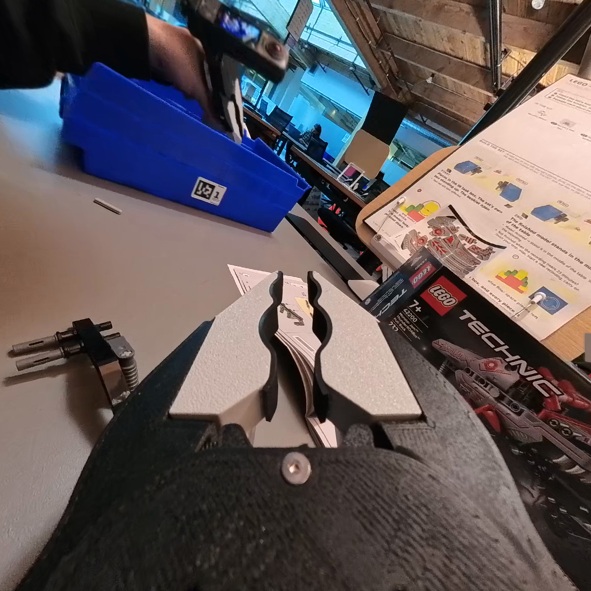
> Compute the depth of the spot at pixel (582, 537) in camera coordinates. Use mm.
Looks like 185 millimetres.
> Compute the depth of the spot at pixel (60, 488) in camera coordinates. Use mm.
Looks like 99 millimetres.
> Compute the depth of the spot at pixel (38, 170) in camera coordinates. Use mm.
Looks like 226 millimetres.
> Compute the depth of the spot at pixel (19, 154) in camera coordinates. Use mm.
Looks like 227 millimetres.
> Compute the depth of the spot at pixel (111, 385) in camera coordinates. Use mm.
Looks like 114 millimetres.
